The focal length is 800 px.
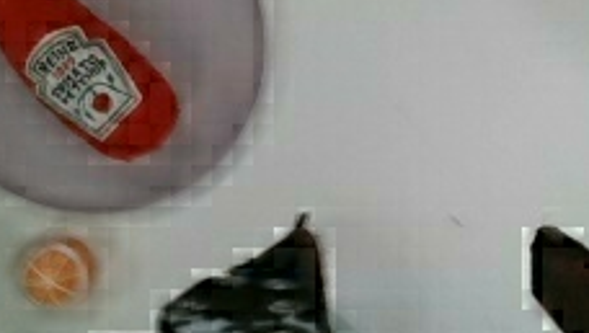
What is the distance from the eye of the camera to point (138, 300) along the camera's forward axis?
0.610 metres

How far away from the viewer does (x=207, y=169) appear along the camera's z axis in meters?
0.601

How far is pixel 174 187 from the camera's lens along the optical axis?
1.973ft

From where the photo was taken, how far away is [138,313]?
0.611 meters

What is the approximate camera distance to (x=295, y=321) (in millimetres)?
120

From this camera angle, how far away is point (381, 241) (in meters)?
0.615

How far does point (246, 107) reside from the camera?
59.8cm

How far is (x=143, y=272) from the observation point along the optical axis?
60.8cm
